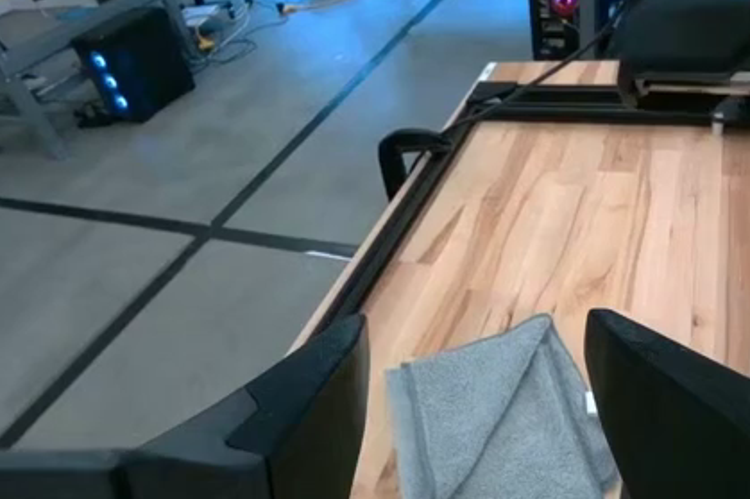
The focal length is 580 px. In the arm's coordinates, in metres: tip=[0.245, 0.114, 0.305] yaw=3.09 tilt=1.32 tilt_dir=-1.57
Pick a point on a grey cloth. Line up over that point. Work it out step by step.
Grey cloth: at (509, 474)
Going straight down, the gripper lands: below the image
Error right in the image ≈ -0.003 m
Error up in the image ≈ 0.158 m
Image right, in the arm's axes = (cos(yaw), sin(yaw)) = (cos(3.09), sin(3.09)) = (-0.999, 0.052)
Image up, in the arm's axes = (-sin(yaw), cos(yaw)) = (-0.052, -0.999)
Move = error right * image right + error up * image up = -0.003 * (-0.999, 0.052) + 0.158 * (-0.052, -0.999) = (-0.005, -0.158) m
New position = tip + move = (0.245, 0.114) + (-0.005, -0.158) = (0.240, -0.044) m
Distance to move = sqrt((-0.005)^2 + (-0.158)^2) = 0.158 m
Lined up already (within 0.02 m)? 0.158 >= 0.02, so no
